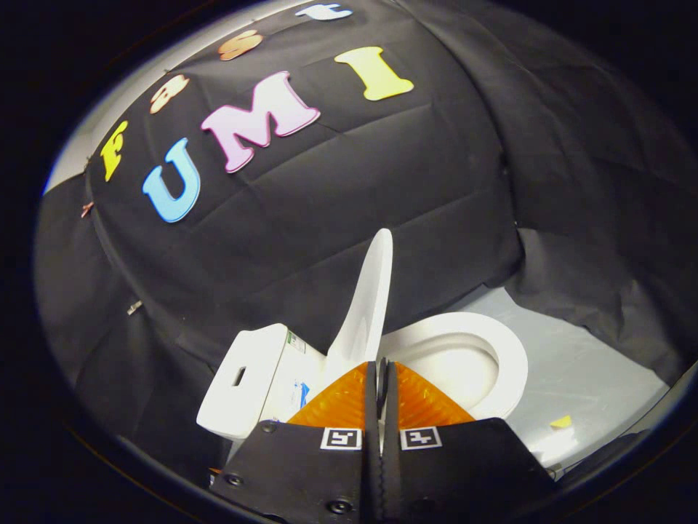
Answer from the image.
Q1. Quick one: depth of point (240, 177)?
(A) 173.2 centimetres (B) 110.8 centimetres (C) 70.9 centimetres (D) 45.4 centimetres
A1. (C)

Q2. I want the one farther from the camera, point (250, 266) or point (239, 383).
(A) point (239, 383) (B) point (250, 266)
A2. (B)

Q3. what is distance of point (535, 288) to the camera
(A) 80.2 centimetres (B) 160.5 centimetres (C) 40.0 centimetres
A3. (A)

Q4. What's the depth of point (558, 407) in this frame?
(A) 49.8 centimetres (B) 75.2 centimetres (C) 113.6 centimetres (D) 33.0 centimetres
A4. (D)

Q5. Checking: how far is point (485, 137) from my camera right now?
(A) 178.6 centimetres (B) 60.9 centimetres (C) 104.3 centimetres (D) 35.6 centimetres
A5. (B)

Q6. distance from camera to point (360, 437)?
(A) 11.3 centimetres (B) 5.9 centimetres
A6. (B)

